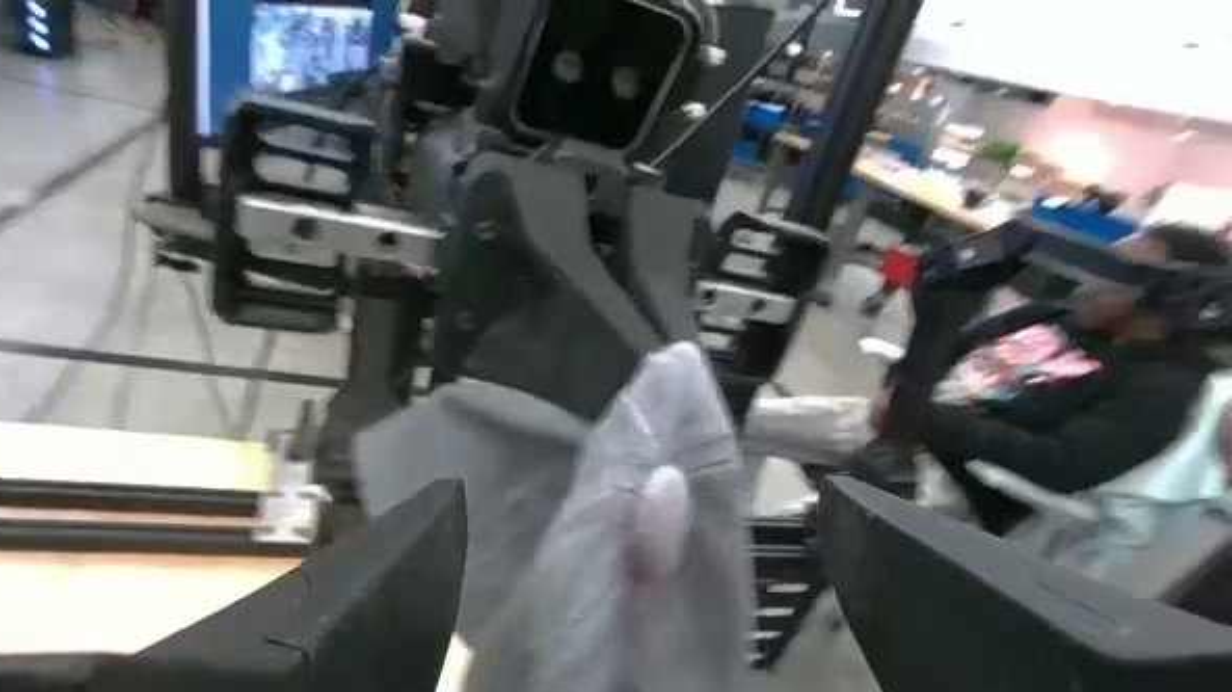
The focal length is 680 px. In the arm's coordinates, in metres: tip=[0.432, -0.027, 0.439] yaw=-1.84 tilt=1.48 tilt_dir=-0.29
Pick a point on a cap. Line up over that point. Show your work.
Cap: pixel (661, 499)
Spot straight below the gripper: (634, 498)
Offset right in the image ~ 0.003 m
Offset up in the image ~ -0.004 m
Image right, in the arm's axes = (cos(yaw), sin(yaw)) = (cos(-1.84), sin(-1.84)) = (-0.266, -0.964)
Image up, in the arm's axes = (-sin(yaw), cos(yaw)) = (0.964, -0.266)
Move = offset right * image right + offset up * image up = 0.003 * (-0.266, -0.964) + (-0.004) * (0.964, -0.266) = (-0.005, -0.002) m
Target = tip + move = (0.432, -0.027) + (-0.005, -0.002) = (0.427, -0.029) m
Distance to move = sqrt((-0.005)**2 + (-0.002)**2) = 0.005 m
Lined up to begin with (within 0.02 m)? 0.005 < 0.02, so yes
